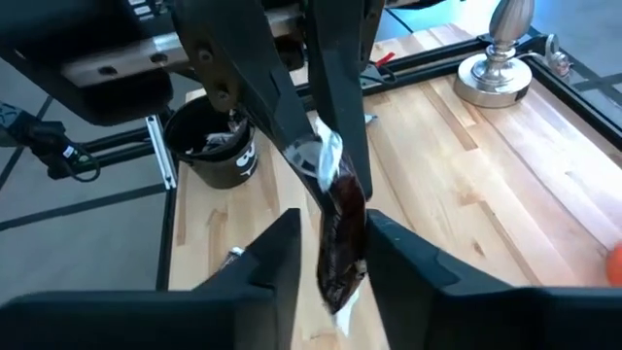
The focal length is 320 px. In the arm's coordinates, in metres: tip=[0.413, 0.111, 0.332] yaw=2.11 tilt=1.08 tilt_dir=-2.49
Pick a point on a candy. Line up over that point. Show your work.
Candy: pixel (339, 228)
Where the gripper would land: (339, 228)
Gap right in the image ≈ 0.001 m
Gap up in the image ≈ -0.008 m
Image right, in the arm's axes = (cos(yaw), sin(yaw)) = (cos(2.11), sin(2.11)) = (-0.513, 0.858)
Image up, in the arm's axes = (-sin(yaw), cos(yaw)) = (-0.858, -0.513)
Move = gap right × image right + gap up × image up = 0.001 × (-0.513, 0.858) + (-0.008) × (-0.858, -0.513) = (0.006, 0.005) m
Target = tip + move = (0.413, 0.111) + (0.006, 0.005) = (0.419, 0.116) m
Length of the move = √(0.006² + 0.005²) = 0.008 m
Lined up already (within 0.02 m)? 0.008 < 0.02, so yes
